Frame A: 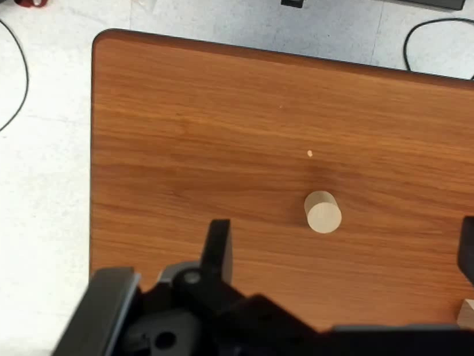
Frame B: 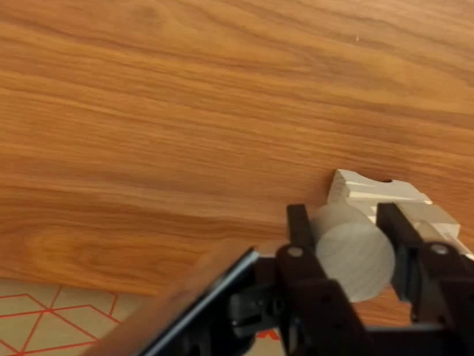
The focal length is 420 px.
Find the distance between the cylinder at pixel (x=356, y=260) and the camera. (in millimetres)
Roughly 146 mm.
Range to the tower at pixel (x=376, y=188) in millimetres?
Roughly 301 mm.
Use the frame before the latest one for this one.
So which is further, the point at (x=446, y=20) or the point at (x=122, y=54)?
The point at (x=446, y=20).
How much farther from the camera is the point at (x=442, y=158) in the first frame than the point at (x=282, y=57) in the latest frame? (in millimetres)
69 mm.
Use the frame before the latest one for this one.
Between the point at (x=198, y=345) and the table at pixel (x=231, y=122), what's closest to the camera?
The point at (x=198, y=345).
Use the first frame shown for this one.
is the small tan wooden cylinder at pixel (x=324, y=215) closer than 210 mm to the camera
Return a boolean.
False
